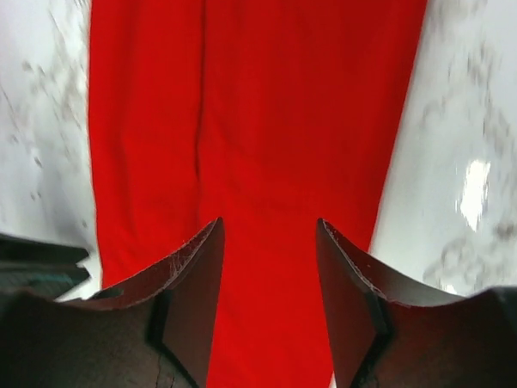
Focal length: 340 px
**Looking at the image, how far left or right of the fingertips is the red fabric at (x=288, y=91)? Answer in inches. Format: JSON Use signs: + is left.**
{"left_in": -0.5}

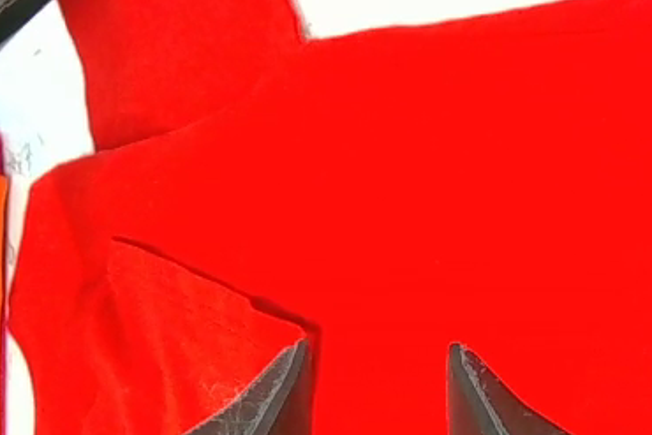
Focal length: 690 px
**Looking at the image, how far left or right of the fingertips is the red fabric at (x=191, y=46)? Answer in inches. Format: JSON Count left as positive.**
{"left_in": 3.9}

